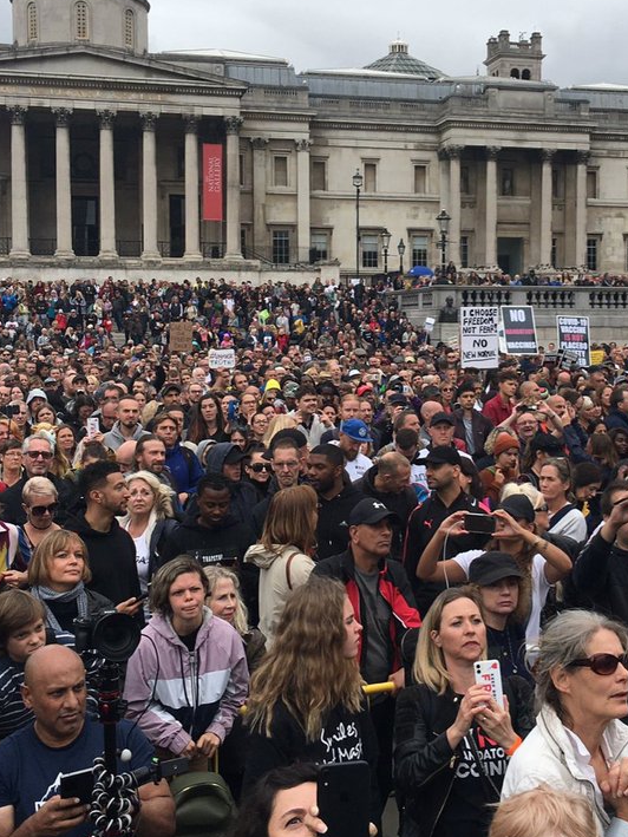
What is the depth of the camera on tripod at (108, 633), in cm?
434.0
